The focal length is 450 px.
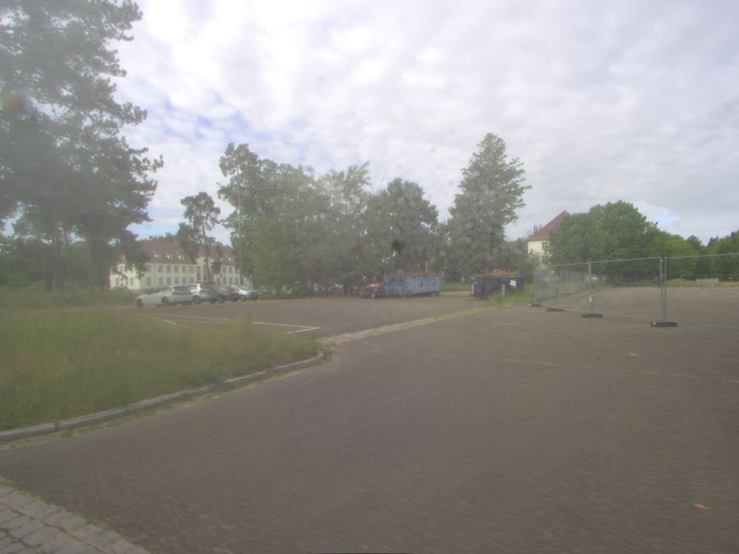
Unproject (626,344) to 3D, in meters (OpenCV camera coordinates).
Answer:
(5.83, 1.47, 10.38)

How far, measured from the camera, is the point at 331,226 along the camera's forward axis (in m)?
38.6

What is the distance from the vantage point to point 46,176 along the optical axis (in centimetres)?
2326

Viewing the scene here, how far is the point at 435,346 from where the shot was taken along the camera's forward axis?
10415 millimetres

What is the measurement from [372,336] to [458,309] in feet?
39.1

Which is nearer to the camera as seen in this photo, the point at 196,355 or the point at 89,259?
the point at 196,355

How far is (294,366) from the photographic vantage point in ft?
27.2

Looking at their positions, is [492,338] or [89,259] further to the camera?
[89,259]

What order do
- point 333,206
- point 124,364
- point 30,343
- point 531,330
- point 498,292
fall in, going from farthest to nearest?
point 333,206, point 498,292, point 531,330, point 30,343, point 124,364

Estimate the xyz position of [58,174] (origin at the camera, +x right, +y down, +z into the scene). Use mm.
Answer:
(-16240, -5127, 23421)

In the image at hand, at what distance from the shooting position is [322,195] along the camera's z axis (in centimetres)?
3528

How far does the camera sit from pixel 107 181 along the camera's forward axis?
23.3m

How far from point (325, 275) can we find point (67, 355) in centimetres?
2992

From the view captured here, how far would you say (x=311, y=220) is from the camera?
112 feet

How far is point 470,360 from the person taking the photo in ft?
28.0

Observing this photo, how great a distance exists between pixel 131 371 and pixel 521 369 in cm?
602

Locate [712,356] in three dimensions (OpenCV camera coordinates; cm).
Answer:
(653, 145, 875)

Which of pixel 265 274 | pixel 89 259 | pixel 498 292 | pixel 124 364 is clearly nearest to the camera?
pixel 124 364

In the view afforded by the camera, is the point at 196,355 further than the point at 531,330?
No

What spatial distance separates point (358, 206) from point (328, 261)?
5.25 meters

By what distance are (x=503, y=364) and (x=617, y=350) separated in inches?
123

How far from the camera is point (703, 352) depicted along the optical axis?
9.24 metres

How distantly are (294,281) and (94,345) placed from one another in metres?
32.4
